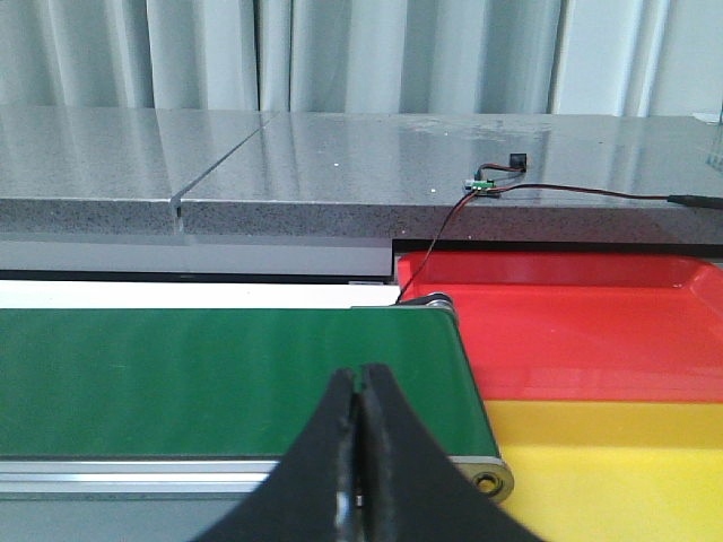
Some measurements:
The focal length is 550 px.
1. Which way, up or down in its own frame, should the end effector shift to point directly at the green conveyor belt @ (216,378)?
In the end effector's frame, the vertical direction toward the green conveyor belt @ (216,378) is down.
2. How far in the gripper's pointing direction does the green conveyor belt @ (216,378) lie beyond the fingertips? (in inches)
The green conveyor belt @ (216,378) is 7.3 in ahead.
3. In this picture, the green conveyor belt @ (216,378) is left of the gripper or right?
The answer is left.
